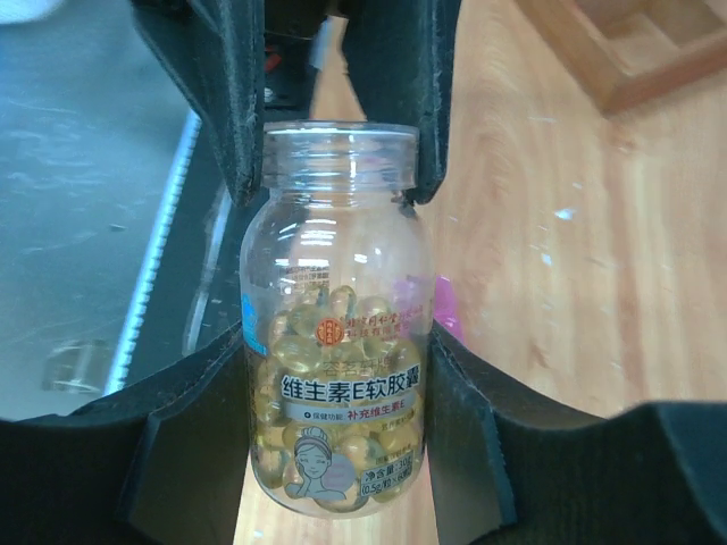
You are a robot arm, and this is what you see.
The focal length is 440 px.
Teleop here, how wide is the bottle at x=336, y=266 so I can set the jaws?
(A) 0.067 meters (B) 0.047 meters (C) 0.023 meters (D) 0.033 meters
B

